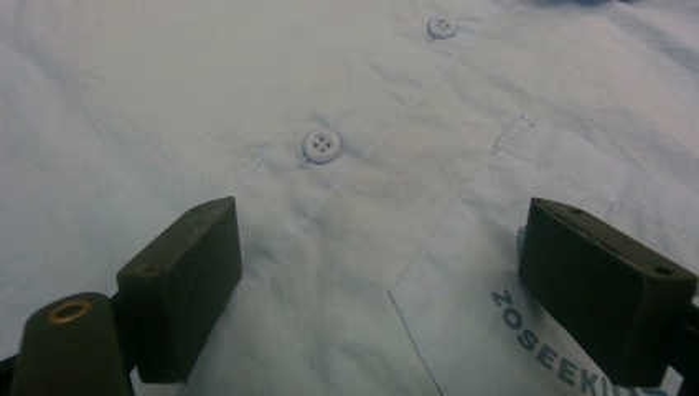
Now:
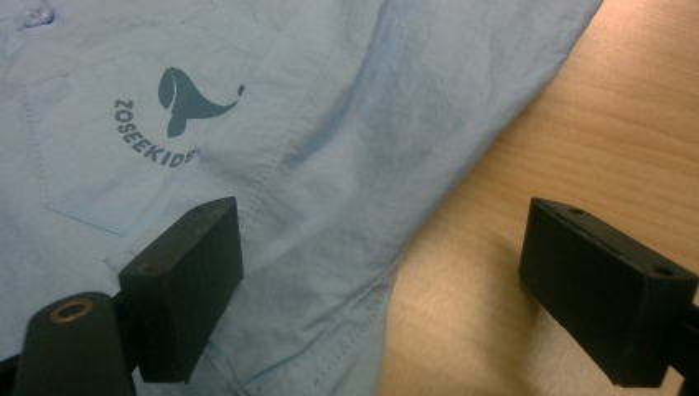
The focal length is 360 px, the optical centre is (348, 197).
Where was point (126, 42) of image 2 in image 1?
hidden
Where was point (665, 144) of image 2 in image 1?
out of view
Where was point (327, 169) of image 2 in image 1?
out of view
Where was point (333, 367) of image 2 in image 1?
out of view
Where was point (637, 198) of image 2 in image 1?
out of view
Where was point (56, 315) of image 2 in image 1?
on the gripper
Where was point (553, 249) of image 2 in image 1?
on the gripper
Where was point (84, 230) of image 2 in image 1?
out of view
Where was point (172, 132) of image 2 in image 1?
out of view
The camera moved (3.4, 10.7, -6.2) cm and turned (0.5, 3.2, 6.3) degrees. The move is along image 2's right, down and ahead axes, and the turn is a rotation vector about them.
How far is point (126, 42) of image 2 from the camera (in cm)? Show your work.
In image 1: hidden, so can't triangulate
Estimated depth ≈ 16.4 cm
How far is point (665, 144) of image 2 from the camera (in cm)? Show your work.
In image 1: out of view, so can't triangulate
Estimated depth ≈ 12.6 cm
